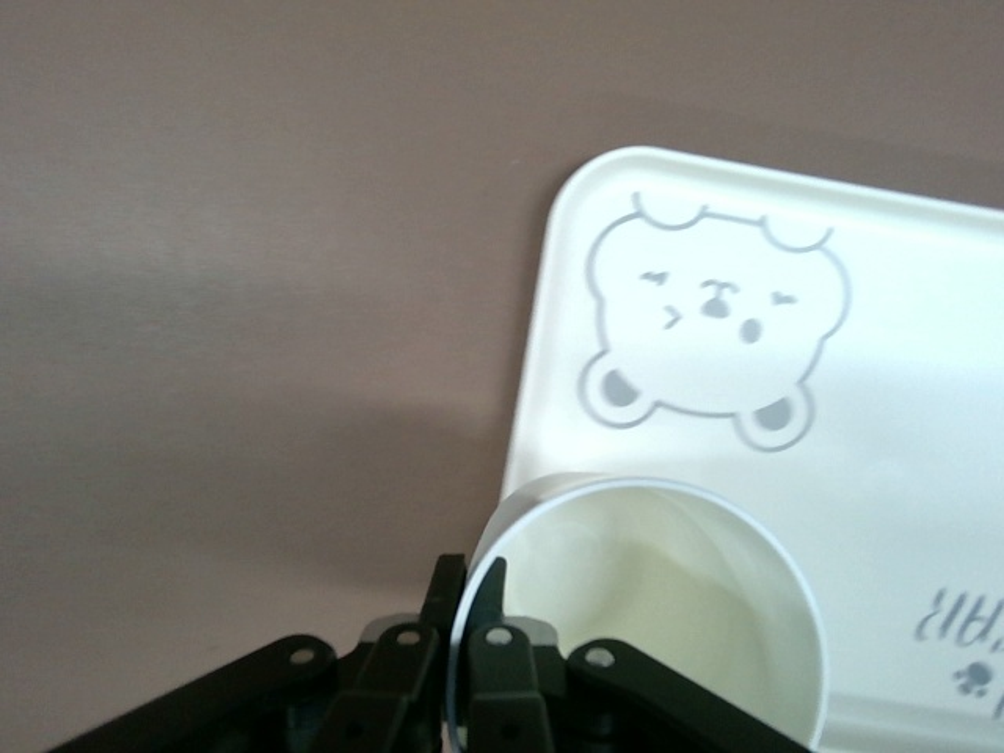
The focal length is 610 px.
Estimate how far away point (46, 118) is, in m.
0.23
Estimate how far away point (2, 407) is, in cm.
23.7
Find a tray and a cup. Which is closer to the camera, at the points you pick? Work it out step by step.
Tray: pixel (778, 341), depth ≈ 23.5 cm
Cup: pixel (650, 563), depth ≈ 19.7 cm
Depths: 19.7 < 23.5
Closer to the camera: cup
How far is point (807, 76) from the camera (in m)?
0.23
